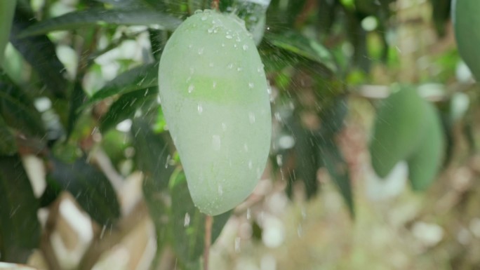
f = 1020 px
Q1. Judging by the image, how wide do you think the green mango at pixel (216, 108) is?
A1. Approximately 6.6 cm.

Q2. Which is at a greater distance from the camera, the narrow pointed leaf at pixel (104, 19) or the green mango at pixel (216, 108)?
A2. The narrow pointed leaf.

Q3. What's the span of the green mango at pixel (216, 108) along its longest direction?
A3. Approximately 12.6 cm.

